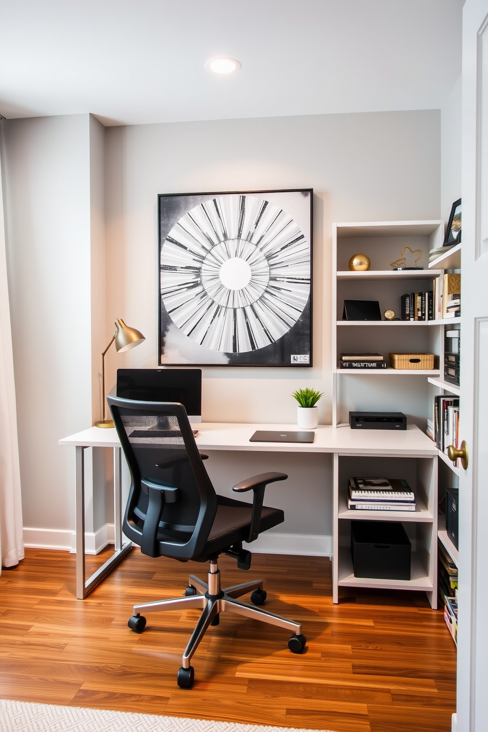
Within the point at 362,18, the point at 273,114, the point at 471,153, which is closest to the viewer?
the point at 471,153

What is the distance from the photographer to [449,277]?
7.88ft

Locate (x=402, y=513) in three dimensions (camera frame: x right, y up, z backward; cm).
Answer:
(75, -70, -242)

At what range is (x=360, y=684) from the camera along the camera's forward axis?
1.88 metres

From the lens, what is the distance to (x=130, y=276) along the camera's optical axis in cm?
312

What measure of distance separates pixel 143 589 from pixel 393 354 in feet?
5.83

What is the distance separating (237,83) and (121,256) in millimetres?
1176

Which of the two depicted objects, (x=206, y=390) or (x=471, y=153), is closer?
(x=471, y=153)

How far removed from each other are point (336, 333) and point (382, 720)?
5.58ft

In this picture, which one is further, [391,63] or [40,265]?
[40,265]

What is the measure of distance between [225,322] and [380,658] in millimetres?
1837

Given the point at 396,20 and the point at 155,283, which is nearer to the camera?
the point at 396,20

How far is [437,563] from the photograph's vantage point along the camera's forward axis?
96.2 inches

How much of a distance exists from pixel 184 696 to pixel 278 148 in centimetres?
270

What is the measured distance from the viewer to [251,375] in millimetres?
3020

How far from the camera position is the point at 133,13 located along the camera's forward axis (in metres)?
1.98

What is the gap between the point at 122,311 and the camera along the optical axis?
124 inches

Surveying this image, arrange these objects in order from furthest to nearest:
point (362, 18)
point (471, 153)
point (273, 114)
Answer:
point (273, 114)
point (362, 18)
point (471, 153)

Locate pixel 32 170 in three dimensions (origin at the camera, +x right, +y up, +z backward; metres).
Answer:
(-1.23, 1.13, -2.97)

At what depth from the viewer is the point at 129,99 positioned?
2.73 m

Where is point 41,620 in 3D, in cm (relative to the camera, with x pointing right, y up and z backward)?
(-92, -115, -232)

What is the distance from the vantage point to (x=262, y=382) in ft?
9.88

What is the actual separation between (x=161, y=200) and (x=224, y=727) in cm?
259
